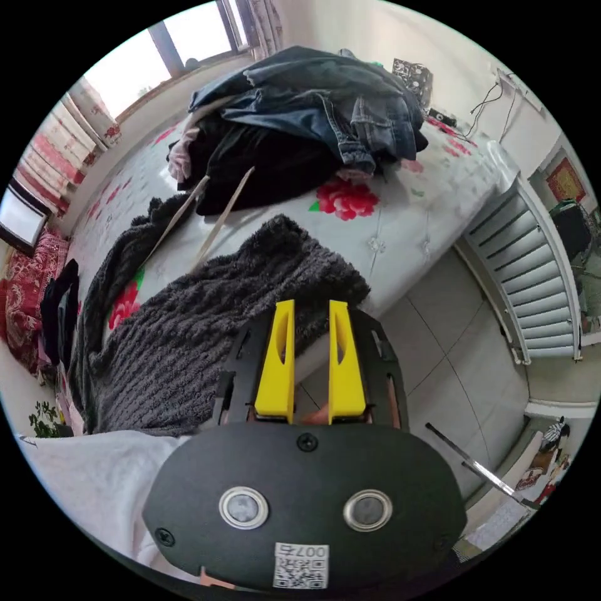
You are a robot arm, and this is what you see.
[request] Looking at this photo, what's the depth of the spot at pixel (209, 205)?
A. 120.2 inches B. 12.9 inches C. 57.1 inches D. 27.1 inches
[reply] B
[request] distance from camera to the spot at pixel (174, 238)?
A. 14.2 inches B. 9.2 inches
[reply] A
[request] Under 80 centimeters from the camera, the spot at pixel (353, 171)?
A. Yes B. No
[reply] A
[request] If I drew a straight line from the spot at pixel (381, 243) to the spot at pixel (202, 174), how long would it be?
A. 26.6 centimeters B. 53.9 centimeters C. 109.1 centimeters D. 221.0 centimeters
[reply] B
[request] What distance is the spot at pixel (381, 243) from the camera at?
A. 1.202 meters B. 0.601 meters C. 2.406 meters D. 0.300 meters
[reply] D
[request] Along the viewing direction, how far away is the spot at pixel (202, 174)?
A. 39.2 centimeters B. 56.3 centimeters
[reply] A
